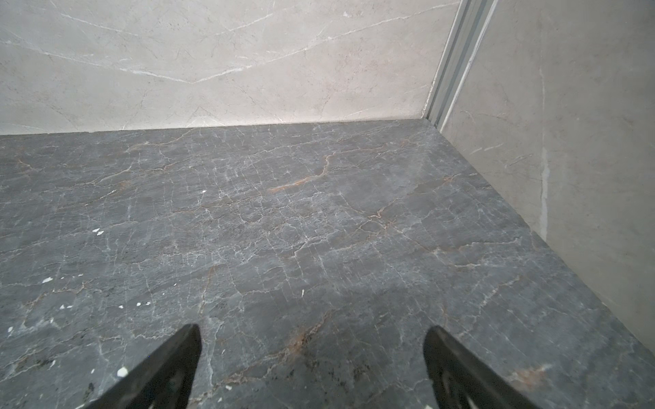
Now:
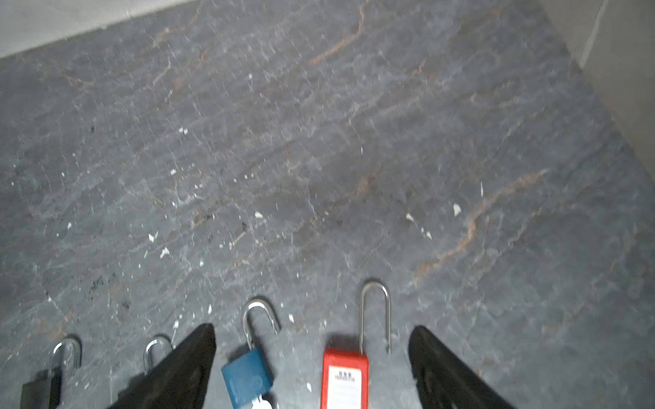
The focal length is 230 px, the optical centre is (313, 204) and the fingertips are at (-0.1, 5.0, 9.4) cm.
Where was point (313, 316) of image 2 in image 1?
out of view
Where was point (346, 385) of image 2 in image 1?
out of view
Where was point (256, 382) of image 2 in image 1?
out of view
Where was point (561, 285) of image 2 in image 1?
out of view
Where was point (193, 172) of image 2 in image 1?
[73, 285]
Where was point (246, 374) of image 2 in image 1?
out of view
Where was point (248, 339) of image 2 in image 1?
out of view
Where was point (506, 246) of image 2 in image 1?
out of view
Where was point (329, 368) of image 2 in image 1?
out of view
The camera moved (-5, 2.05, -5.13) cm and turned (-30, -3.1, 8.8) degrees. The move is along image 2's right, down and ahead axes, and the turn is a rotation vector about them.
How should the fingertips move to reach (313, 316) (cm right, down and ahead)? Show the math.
In image 1: out of view, so can't triangulate
Estimated depth ≈ 22.3 cm
Right of the camera ≈ 0.0 cm
Down from the camera ≈ 10.2 cm
From the fingertips = (right, down, depth) - fingertips = (0.0, 10.2, 22.3) - (-0.1, 5.0, 9.4) = (0.1, 5.2, 12.9) cm
If I closed now, would that point be between the fingertips? no
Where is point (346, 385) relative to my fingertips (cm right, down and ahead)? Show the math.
In image 1: out of view, so can't triangulate
Estimated depth ≈ 18.8 cm
Right of the camera ≈ 2.7 cm
Down from the camera ≈ 14.0 cm
From the fingertips = (right, down, depth) - fingertips = (2.7, 14.0, 18.8) - (-0.1, 5.0, 9.4) = (2.8, 9.0, 9.4) cm
If I closed now, would that point be between the fingertips? no
